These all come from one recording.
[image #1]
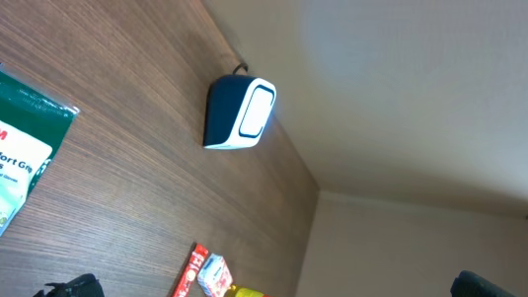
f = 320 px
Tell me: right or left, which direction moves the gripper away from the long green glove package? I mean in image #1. right
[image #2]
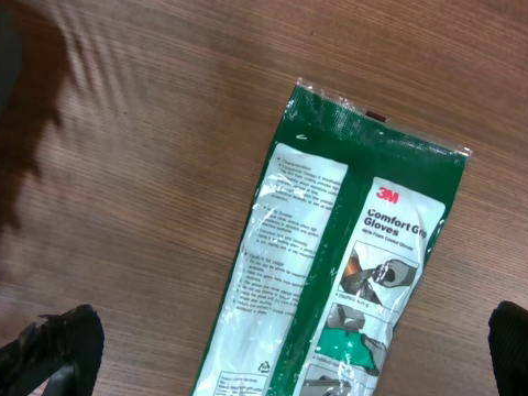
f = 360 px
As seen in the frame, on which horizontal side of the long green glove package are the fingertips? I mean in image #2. left
